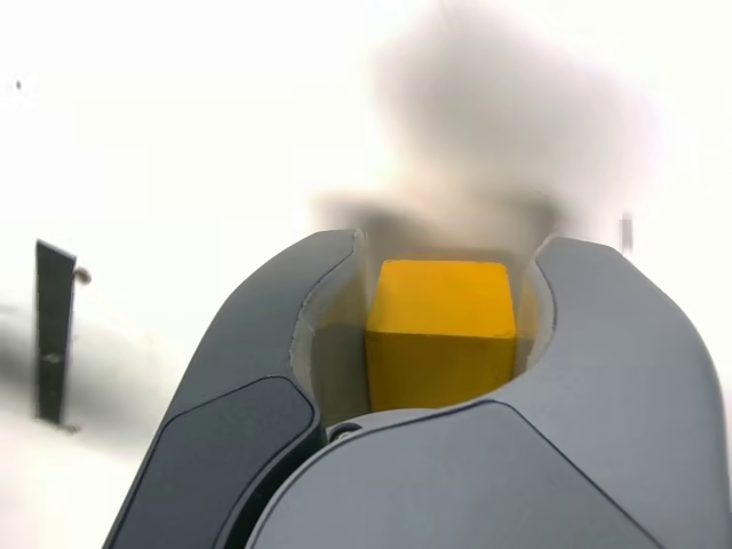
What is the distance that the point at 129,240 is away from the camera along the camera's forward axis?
0.654 feet

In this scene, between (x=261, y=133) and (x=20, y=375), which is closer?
(x=261, y=133)

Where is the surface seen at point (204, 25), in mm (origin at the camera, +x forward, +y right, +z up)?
(146, -52, 83)

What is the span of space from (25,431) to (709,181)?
15.75 inches

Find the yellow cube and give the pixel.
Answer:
(440, 331)

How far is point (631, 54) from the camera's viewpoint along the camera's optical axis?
13.1 centimetres

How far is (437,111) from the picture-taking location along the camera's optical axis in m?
0.149

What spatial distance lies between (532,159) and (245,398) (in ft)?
0.411

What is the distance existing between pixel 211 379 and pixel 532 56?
129 mm

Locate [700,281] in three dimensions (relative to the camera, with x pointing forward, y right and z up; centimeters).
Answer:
(16.4, 12.6, -0.3)

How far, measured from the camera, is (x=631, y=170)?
148 millimetres

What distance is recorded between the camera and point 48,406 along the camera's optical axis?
28.0 cm

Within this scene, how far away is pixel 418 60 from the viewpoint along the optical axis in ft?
0.464

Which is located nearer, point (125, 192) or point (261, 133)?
point (261, 133)

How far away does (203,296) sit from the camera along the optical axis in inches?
8.26

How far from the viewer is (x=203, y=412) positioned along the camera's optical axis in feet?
0.233

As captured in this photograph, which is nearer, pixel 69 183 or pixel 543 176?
pixel 543 176
